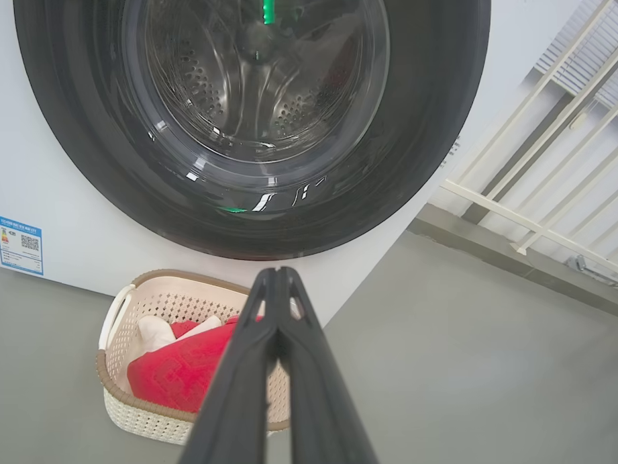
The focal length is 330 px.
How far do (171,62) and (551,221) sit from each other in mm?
1673

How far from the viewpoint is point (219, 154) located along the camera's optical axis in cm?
45.6

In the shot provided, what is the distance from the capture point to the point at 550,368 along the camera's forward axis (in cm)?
109.1

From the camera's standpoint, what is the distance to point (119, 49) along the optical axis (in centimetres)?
33.7

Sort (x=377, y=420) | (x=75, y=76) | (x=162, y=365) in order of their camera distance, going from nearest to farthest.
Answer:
1. (x=75, y=76)
2. (x=162, y=365)
3. (x=377, y=420)

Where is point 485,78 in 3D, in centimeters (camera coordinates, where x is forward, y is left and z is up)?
(40.2, -21.1, 18.3)

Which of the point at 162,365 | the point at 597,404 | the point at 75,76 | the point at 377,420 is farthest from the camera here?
the point at 597,404

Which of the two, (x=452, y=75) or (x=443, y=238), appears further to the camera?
(x=443, y=238)

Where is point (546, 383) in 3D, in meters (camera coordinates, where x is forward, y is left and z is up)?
(1.017, -0.698, -0.445)

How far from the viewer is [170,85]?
1.320ft

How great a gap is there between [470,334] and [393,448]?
1.817 ft

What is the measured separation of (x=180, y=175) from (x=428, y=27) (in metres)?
0.329

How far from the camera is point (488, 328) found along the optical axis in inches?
43.98

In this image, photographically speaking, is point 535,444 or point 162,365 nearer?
point 162,365

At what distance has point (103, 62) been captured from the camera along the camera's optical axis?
0.326m

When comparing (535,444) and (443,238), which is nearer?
(535,444)

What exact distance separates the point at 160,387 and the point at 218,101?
1.280ft

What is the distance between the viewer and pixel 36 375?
0.422 metres

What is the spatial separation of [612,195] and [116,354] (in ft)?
6.197

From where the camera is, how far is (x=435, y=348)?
0.915 m

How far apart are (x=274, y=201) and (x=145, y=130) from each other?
18.9 centimetres

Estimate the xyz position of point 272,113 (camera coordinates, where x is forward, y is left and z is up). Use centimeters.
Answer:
(43.9, 4.9, 16.1)

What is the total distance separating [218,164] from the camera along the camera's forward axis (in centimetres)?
45.8
